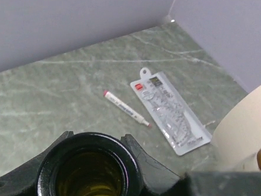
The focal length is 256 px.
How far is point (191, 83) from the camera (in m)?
0.538
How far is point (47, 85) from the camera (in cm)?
49.5
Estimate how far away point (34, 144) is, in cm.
42.2
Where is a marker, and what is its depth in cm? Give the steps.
Location: (126, 109)
Opposite edges: (104, 92), (149, 126)
Apparent size = √((149 - 104)² + (126 - 92)²) = 56 px
Actual size ≈ 10.7 cm
Distance = focal length × actual size / apparent size = 256 × 10.7 / 56 = 48.9 cm
